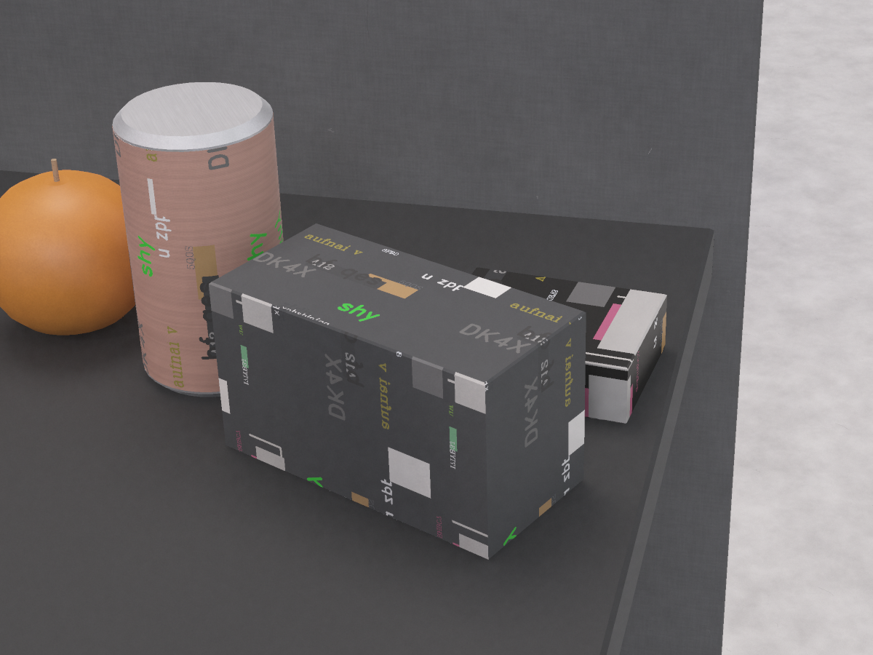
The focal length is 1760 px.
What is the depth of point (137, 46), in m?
1.021
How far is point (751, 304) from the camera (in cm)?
242.3
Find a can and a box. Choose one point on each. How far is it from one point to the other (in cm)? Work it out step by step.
Can: pixel (193, 215), depth ≈ 71.2 cm
Box: pixel (403, 384), depth ≈ 64.2 cm
Difference across the image ≈ 10.9 cm
Depth difference = 71.2 - 64.2 = 7.0 cm
Distance = √(difference across the image² + depth difference²) = √(10.9² + 7.0²) = 13.0 cm
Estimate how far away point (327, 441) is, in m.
0.683
